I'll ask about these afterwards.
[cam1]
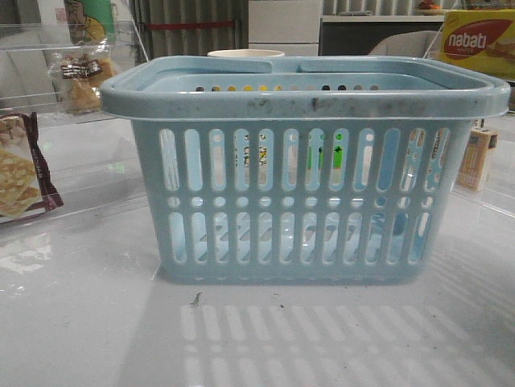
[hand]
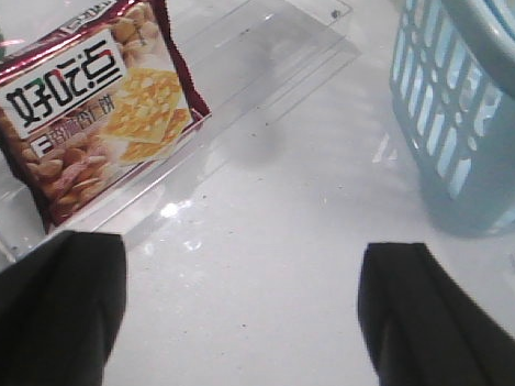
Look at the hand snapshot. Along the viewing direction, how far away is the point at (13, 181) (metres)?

around 0.419 m

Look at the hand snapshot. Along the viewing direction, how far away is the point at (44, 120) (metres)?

around 0.329 m

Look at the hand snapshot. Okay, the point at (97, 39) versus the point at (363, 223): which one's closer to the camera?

the point at (97, 39)

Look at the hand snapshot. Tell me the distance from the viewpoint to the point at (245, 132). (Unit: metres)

around 0.445 m

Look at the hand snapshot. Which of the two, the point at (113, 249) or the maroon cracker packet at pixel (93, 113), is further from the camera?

the maroon cracker packet at pixel (93, 113)

